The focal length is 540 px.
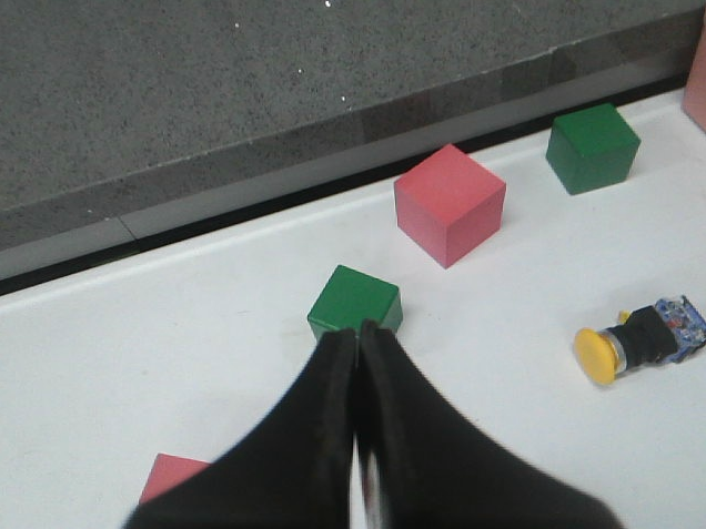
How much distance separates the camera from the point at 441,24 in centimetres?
45.5

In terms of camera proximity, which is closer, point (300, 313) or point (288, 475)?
point (288, 475)

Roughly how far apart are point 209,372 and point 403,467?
37.4 centimetres

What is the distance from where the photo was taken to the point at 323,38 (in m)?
0.469

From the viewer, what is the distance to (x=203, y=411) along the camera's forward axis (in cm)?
40.4

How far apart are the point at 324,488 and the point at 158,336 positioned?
1.338 ft

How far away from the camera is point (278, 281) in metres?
0.454

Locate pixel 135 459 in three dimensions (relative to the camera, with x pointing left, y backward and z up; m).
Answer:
(0.152, -0.391, -0.136)

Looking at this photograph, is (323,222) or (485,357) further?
(323,222)

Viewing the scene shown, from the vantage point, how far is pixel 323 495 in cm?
6.4

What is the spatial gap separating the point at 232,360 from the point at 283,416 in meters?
0.352

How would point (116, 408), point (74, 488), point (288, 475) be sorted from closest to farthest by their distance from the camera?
point (288, 475) → point (74, 488) → point (116, 408)

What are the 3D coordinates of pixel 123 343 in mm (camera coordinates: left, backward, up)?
(184, -443, -63)

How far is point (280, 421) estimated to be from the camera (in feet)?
0.266

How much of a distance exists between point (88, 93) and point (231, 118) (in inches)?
5.69

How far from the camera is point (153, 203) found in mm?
436

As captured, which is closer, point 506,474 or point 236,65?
point 506,474

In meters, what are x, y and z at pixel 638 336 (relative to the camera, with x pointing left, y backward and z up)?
(-0.184, -0.356, -0.046)

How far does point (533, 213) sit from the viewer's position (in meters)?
0.454

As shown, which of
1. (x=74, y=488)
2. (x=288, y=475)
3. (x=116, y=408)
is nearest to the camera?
(x=288, y=475)

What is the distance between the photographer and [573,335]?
1.297ft

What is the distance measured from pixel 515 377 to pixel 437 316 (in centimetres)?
7.0

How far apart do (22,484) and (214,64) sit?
13.97 inches
